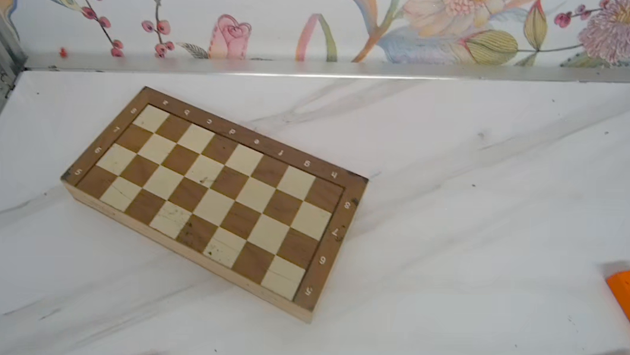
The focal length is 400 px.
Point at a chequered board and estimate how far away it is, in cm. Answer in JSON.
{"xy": [237, 200], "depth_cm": 33.2}
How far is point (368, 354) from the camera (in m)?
0.296
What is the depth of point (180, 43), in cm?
48.8
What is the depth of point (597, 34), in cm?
46.4
